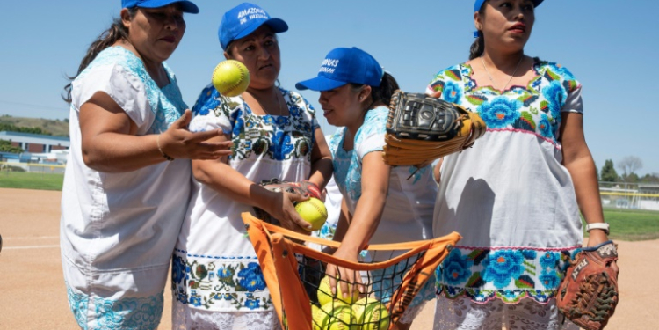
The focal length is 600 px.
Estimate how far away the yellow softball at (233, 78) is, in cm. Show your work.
Edge pixels: (211, 78), (249, 78)
Physical span ≈ 17.9 cm
Span in the image = 249 - 211 = 38 px
Depth = focal length × physical span / span in the image = 600 × 17.9 / 38 = 282.6 cm
